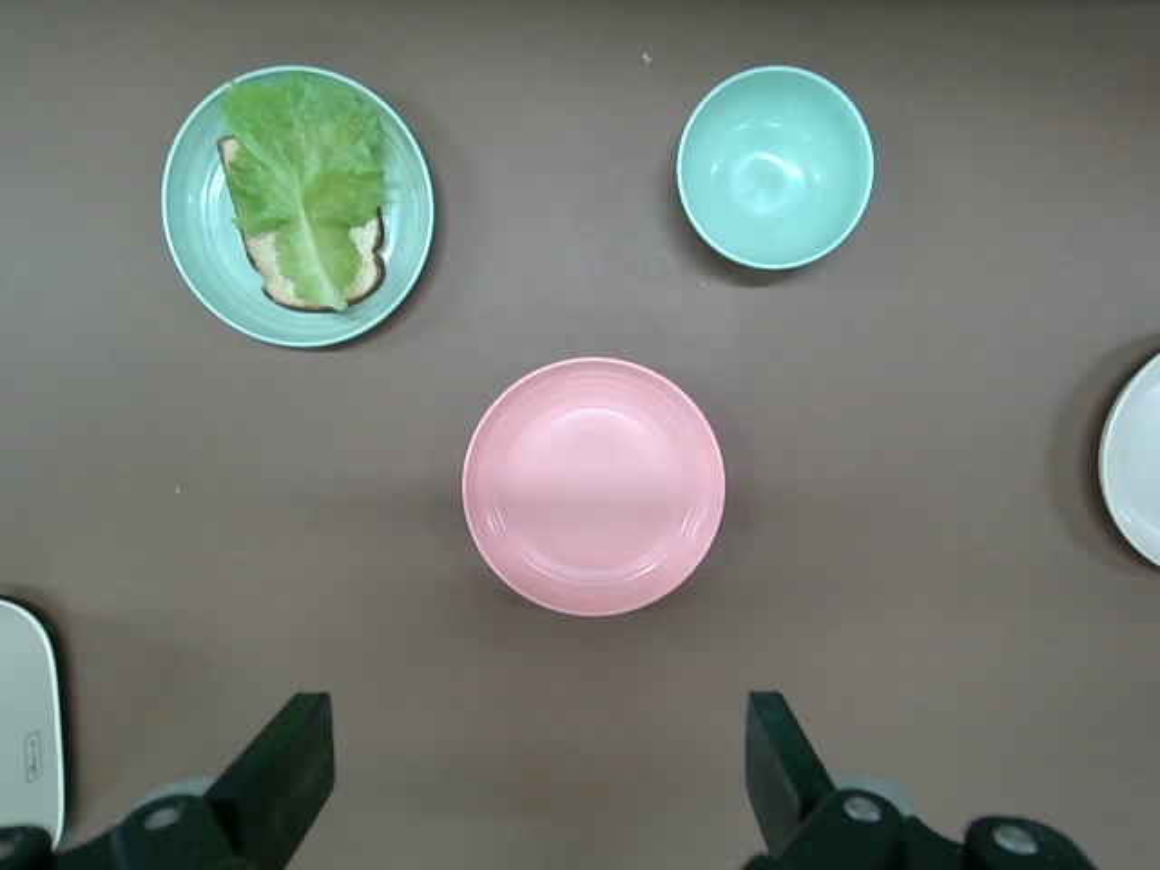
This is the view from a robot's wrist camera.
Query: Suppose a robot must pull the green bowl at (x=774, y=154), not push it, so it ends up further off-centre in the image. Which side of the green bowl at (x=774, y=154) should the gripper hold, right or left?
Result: Right.
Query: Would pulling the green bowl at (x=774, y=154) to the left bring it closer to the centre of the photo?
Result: Yes.
